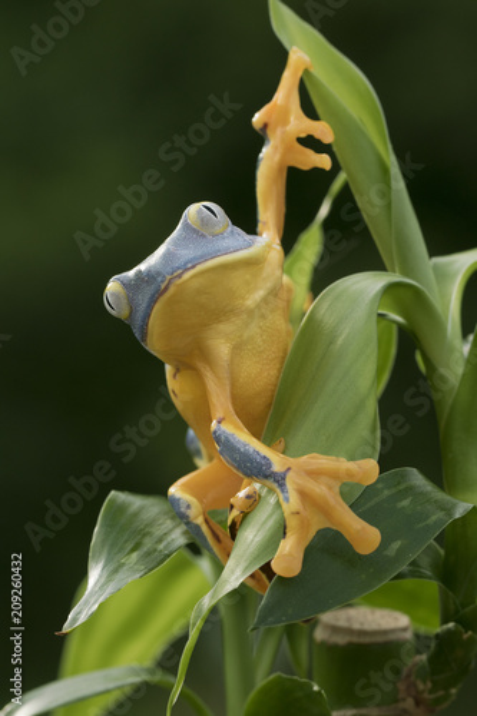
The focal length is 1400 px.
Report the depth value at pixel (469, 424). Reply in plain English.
The camera's distance to pixel (469, 424) comes out to 220 mm.
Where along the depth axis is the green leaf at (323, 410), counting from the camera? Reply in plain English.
The green leaf at (323, 410) is at a depth of 195 mm.
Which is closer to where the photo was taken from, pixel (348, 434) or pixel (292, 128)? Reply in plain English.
Between pixel (292, 128) and pixel (348, 434), the nearer to the camera turns out to be pixel (348, 434).
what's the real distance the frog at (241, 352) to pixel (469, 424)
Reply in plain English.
From the frog at (241, 352) to pixel (469, 424) it is 39 mm.
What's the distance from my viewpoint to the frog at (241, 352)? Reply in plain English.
In this image, the depth of the frog at (241, 352) is roughly 208 mm.
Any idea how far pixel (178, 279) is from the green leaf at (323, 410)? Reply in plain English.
A string stretched from pixel (178, 279) to the green leaf at (323, 410) would measure 28 mm.
